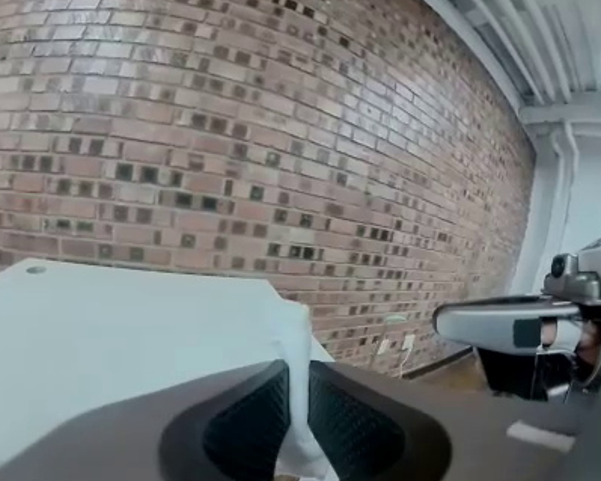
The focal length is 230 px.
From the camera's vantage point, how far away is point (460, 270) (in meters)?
1.394

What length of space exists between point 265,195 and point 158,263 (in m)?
0.406

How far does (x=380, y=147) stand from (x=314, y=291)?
0.664 meters

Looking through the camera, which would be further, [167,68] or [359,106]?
[359,106]

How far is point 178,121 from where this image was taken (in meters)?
0.581

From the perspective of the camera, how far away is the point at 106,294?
1.397 feet

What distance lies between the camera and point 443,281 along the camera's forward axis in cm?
131.4

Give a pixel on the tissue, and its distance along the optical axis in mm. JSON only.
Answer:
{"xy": [292, 374], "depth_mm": 100}

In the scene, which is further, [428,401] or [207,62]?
[207,62]

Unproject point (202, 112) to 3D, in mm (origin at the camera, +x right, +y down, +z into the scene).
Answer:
(-291, -389, 604)

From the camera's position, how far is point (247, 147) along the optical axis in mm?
685

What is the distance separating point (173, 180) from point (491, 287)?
8.377ft

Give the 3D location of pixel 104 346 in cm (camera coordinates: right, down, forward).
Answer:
(-32.3, 17.3, 28.2)

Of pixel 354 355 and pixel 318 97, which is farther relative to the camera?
pixel 354 355

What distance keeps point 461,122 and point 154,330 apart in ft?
5.592

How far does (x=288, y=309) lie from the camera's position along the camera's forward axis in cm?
11.2

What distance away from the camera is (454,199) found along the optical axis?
120.5cm

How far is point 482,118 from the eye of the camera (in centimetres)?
123.5
